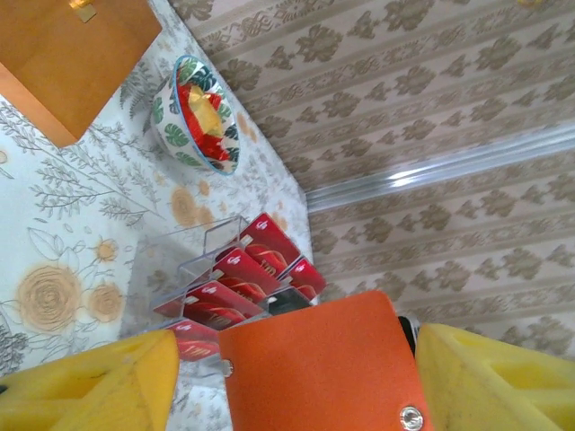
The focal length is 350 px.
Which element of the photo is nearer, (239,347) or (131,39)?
(239,347)

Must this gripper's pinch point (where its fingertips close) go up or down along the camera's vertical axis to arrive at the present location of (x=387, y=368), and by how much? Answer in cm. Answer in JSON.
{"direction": "down", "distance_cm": 2.4}

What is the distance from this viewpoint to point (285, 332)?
0.458ft

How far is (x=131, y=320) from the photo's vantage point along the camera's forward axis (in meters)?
0.27

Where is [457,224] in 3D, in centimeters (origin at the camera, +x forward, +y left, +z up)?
(78.7, -37.7, -1.8)

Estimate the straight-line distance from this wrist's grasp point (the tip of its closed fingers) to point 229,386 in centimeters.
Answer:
5.4

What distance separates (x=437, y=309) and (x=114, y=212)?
66.4 centimetres

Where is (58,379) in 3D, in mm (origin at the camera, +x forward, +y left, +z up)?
(70, 47, -33)

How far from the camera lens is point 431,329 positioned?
0.09 m

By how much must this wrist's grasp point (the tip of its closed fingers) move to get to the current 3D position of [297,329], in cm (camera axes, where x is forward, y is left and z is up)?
(4.7, -0.1, -1.1)

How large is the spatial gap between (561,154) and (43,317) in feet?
3.12

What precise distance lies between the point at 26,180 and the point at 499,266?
0.79 metres

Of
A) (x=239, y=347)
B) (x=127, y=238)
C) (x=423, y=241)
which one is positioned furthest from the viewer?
(x=423, y=241)

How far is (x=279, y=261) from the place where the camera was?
0.33 m

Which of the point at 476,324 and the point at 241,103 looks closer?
the point at 241,103

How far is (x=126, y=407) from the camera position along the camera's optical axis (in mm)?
67

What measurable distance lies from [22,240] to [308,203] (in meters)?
0.74

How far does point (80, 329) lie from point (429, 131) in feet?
2.37

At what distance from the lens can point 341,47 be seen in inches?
21.44

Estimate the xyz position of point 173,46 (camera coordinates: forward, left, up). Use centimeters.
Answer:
(42.9, 14.4, 21.0)

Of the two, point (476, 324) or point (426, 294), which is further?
point (426, 294)

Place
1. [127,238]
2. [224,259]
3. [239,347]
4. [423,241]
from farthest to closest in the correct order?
1. [423,241]
2. [127,238]
3. [224,259]
4. [239,347]

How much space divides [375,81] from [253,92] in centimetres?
21.5

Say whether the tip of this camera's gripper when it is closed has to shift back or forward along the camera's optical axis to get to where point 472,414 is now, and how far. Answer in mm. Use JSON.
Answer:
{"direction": "back", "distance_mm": 27}

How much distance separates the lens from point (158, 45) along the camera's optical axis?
1.299 ft

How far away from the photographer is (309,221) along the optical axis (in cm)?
92.8

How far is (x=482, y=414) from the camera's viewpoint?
63 mm
